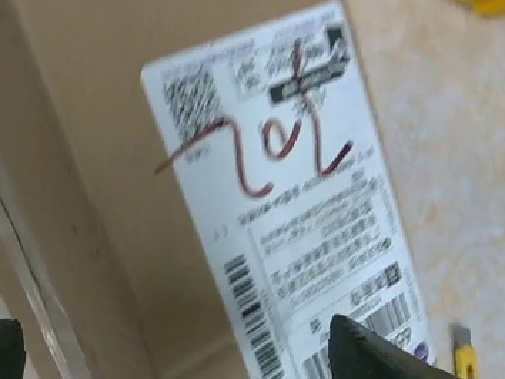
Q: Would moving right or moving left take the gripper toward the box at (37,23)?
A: left
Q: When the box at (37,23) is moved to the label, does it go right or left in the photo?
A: right
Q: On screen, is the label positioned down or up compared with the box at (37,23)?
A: down
